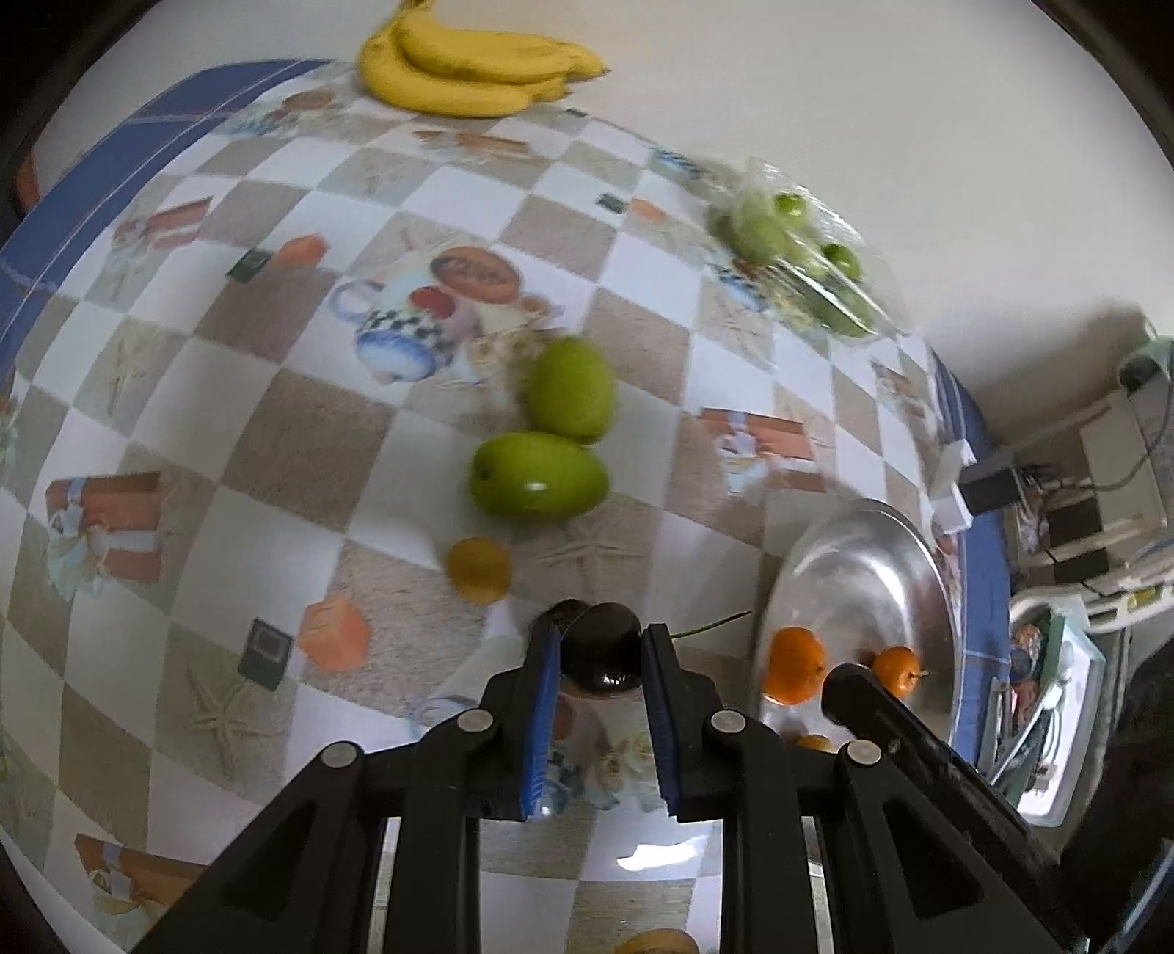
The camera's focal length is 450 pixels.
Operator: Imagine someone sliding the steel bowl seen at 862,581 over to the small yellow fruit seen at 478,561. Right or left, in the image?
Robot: left
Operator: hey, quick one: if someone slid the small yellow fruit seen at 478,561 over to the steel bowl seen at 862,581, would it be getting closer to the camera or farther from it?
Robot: farther
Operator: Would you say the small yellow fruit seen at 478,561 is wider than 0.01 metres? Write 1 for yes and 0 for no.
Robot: 1
